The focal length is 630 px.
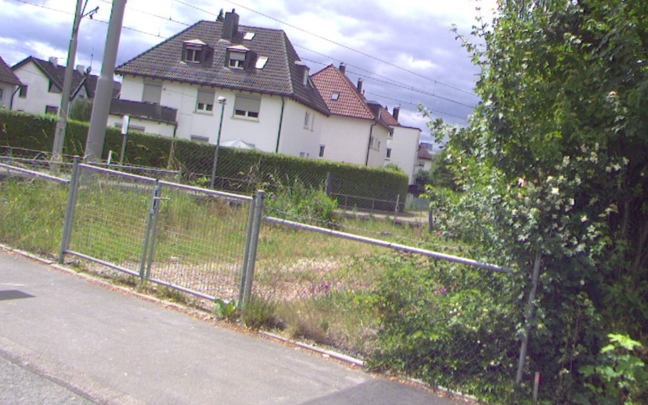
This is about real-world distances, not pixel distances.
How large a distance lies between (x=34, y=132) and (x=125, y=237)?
19.6m

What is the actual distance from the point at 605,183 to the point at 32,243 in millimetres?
6897

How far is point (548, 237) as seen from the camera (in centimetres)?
429

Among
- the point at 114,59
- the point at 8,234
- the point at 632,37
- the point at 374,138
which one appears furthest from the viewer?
the point at 374,138

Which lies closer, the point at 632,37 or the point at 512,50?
the point at 632,37

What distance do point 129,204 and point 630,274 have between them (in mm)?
8109

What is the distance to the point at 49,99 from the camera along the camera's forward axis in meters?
72.2

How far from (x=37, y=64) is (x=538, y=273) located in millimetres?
76185

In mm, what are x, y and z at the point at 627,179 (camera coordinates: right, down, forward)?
(2154, -151, 4279)

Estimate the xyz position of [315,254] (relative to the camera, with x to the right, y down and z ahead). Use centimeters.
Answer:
(-12, 84, 1097)

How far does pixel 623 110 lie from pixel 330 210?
11418 millimetres

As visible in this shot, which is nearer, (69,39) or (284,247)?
(284,247)

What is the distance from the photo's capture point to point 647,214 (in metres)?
4.38

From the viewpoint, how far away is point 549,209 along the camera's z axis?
445cm

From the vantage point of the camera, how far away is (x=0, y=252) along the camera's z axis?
324 inches

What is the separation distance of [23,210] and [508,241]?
6.95 metres

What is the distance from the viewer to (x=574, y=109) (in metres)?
4.47

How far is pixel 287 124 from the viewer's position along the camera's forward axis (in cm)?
4122

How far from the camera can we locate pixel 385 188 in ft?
115

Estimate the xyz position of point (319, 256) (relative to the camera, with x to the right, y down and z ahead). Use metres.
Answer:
(-0.05, 0.89, 11.02)

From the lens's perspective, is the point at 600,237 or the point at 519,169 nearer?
the point at 600,237

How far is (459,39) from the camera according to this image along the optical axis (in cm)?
456

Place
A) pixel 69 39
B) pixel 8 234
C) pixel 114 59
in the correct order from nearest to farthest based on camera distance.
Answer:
pixel 8 234 → pixel 114 59 → pixel 69 39
